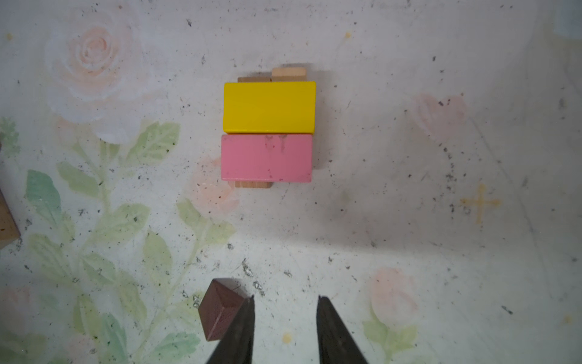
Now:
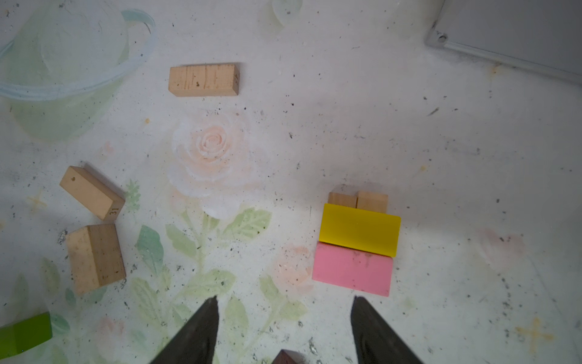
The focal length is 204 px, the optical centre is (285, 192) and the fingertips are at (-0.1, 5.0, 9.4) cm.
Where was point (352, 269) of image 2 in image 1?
[267, 157]
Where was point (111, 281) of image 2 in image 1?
[3, 244]
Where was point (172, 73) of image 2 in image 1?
out of view
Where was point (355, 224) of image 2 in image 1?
[264, 102]
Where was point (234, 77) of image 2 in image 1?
out of view
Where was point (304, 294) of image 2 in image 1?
[229, 211]
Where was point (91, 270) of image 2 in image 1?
out of view
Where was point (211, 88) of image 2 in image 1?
out of view
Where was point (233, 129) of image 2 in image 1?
[118, 28]
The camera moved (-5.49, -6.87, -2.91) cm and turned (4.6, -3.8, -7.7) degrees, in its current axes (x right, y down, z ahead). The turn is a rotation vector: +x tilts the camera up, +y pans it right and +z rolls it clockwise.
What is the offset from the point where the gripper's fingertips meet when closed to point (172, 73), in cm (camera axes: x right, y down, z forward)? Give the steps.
Match in image 1: out of view, so can't triangulate
Depth ≈ 22.1 cm
Right of the camera ≈ -12.3 cm
Down from the camera ≈ -12.0 cm
Offset = (right, down, depth) − fingertips = (-12.3, -12.0, 22.1) − (-0.1, 5.0, 9.4) = (-12.2, -17.0, 12.7) cm
Would the fingertips close on that exact spot? no
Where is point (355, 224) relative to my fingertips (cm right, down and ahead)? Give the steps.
Match in image 1: (264, 102)
Lens distortion: small
With the camera's turn undone = (264, 102) rotated by (-4.6, 3.8, 7.7) degrees = (289, 120)
Parallax in y = 120 − 224 = -104 px
Pixels from centre = 120 − 192 = -72 px
Depth = (focal length × move down − pixels from centre × move ahead) / parallax = (204 × (-6.87) − (-72) × (-2.91)) / (-104) = (-1401.48 − 209.52) / (-104) = -1611 / (-104) = 15.5 cm
Right of the camera = (x − centre x) × depth / focal length = (355 − 285) × 15.5 / 204 = 5.3 cm
Down from the camera = (y − centre y) × depth / focal length = (224 − 192) × 15.5 / 204 = 2.4 cm
Offset = (right, down, depth) − fingertips = (5.3, 2.4, 15.5) − (-0.1, 5.0, 9.4) = (5.4, -2.6, 6.1) cm
Would the fingertips close on that exact spot? no
